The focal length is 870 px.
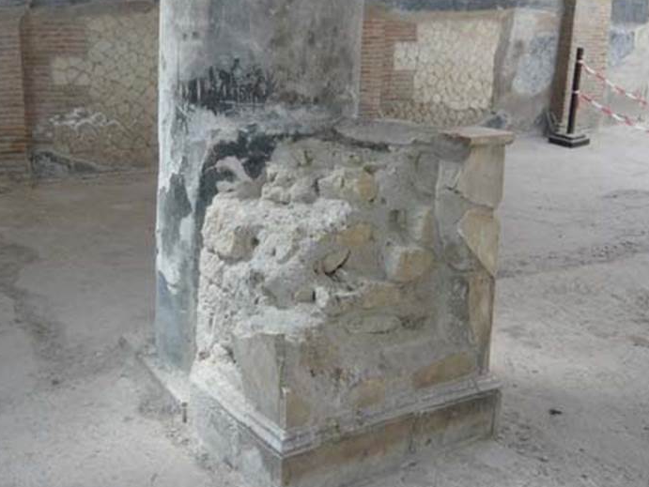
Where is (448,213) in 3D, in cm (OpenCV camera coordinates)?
(43, -10, 306)

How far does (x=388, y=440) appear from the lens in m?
3.04

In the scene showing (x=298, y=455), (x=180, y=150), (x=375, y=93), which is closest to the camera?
(x=298, y=455)

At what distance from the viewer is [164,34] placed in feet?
11.1

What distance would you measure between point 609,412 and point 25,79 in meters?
5.35

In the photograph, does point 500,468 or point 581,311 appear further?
point 581,311

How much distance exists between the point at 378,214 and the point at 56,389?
1.60 metres

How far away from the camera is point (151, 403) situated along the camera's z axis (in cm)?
352

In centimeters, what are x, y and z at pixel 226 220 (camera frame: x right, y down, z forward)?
(-36, -9, 317)

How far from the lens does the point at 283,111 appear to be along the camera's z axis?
328 cm

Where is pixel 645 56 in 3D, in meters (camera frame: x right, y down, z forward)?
(4.10, -2.40, 11.43)

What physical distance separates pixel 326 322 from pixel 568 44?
27.0 feet

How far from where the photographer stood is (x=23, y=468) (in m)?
2.99

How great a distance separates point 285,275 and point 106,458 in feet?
3.09

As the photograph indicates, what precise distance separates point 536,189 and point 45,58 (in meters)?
4.39

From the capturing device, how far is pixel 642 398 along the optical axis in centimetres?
387

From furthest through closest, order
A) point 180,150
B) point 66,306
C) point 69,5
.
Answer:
point 69,5 > point 66,306 > point 180,150

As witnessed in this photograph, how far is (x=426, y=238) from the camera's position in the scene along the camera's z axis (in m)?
3.11

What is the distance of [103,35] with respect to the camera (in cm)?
730

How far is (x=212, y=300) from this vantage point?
3267 mm

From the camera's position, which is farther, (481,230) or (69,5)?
(69,5)

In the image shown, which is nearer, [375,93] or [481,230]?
[481,230]

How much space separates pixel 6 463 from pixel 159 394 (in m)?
0.73
